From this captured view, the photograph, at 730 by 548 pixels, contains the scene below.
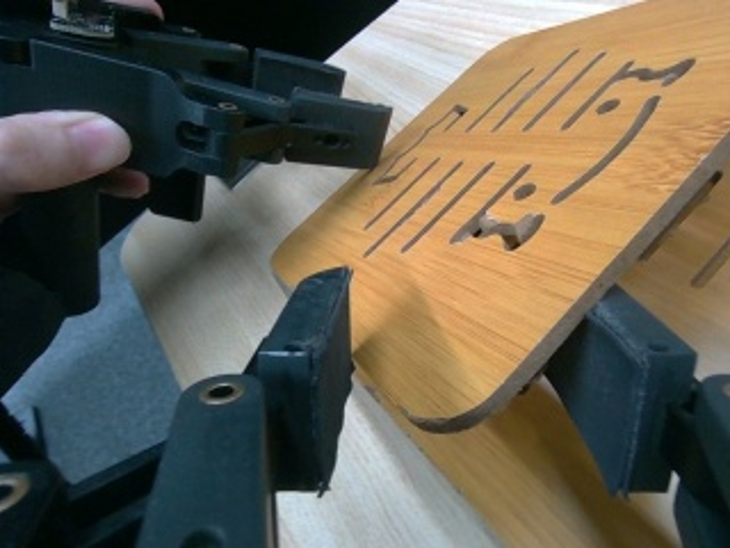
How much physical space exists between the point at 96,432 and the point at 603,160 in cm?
124.8

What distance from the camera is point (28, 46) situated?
0.13 meters

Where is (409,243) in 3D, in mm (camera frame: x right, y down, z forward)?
(13, -9, 143)

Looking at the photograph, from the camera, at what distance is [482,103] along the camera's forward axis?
173 millimetres

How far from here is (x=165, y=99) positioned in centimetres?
13.8

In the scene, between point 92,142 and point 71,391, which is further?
point 71,391

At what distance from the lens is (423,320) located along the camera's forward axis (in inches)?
4.65

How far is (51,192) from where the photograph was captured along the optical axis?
176 millimetres

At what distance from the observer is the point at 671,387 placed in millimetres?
65

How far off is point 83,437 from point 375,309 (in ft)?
3.98

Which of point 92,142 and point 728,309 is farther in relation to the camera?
point 92,142

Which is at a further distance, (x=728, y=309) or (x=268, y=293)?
(x=268, y=293)

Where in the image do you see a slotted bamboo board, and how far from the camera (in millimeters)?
[566,172], 118 millimeters

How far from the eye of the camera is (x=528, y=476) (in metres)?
0.11

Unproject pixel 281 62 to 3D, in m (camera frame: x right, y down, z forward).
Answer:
(-0.035, -0.089, 0.213)

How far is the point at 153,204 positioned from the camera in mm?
183

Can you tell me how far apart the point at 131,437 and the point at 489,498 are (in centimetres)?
111.2

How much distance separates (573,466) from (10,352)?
0.560ft
